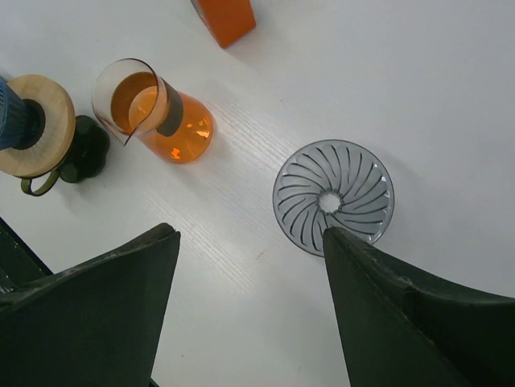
Q1. How far is the handle from where the fingertips are? [centimetres]
A1. 36.6 cm

Q2. Could you estimate how far the orange coffee filter box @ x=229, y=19 is from the fingertips of the gripper? [centimetres]
A2. 32.2 cm

Q3. the depth at the round wooden collar? [centimetres]
A3. 35.2 cm

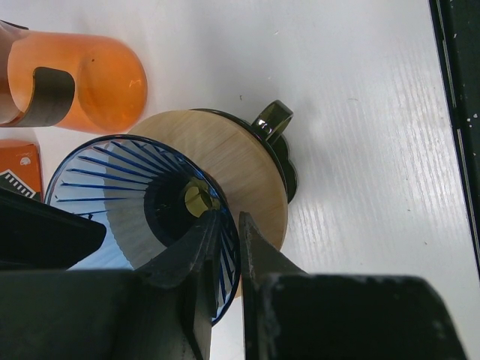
Q4. How far is the round wooden collar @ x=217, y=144 from where the fingertips are? [centimetres]
A4. 3.9 cm

